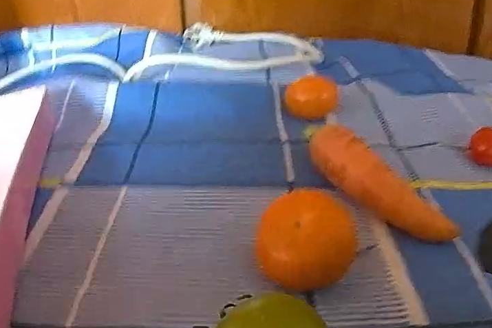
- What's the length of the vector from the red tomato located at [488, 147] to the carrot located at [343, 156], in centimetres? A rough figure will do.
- 12 cm.
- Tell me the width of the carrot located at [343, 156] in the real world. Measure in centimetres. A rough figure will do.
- 2 cm.
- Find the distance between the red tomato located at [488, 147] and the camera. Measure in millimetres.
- 258 mm.
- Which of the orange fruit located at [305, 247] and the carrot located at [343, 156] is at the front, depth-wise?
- The orange fruit.
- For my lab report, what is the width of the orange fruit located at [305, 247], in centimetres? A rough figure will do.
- 4 cm.
